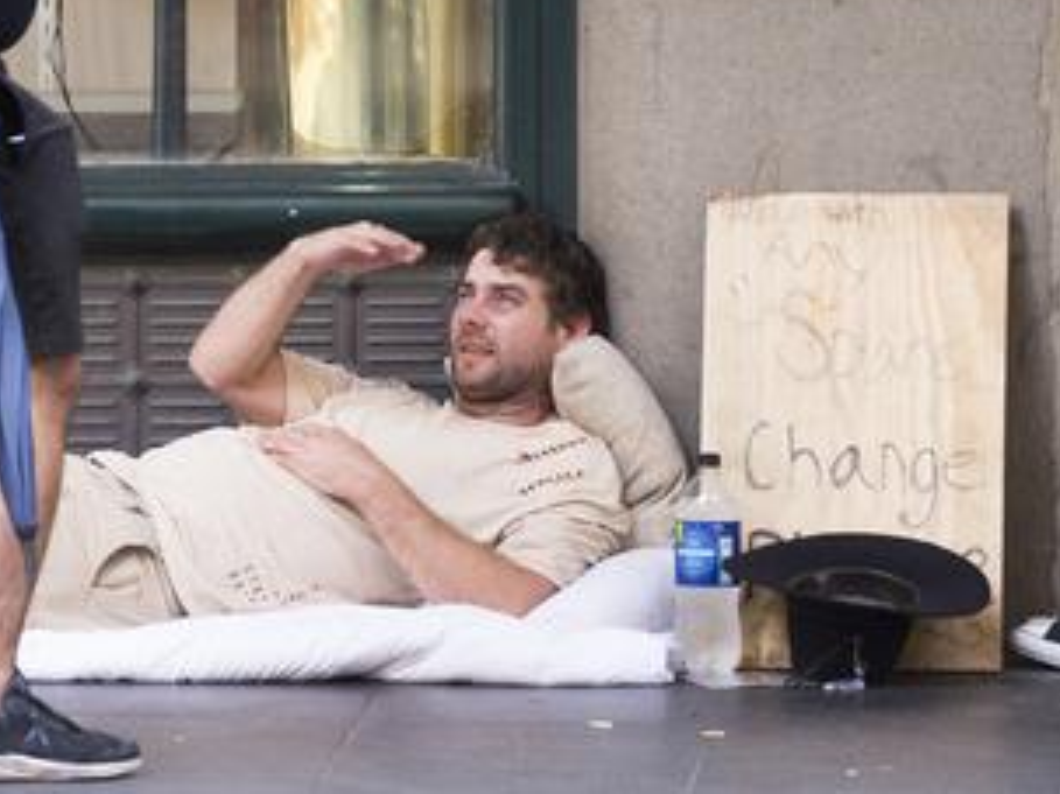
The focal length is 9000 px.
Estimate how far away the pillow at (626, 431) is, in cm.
1554.7
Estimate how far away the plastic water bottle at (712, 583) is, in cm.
1494.5
